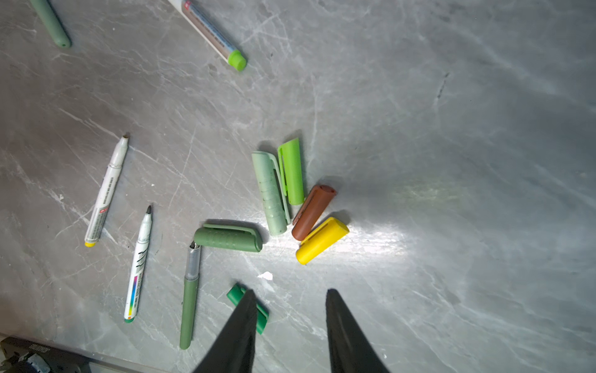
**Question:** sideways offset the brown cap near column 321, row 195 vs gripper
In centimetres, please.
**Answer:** right: 1.9 centimetres

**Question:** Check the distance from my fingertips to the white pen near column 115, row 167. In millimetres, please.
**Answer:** roughly 197 millimetres

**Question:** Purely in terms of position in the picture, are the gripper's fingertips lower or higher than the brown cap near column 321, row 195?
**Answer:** lower

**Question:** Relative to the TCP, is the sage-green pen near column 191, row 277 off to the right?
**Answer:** no

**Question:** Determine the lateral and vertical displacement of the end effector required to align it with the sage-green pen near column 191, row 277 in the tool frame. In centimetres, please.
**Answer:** left: 9.1 centimetres, down: 6.7 centimetres

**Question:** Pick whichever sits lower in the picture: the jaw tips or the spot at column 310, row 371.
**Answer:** the spot at column 310, row 371

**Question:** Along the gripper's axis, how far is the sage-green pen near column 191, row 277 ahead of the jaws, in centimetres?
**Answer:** roughly 6.8 centimetres

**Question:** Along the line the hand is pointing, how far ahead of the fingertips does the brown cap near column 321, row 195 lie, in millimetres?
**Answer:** roughly 57 millimetres

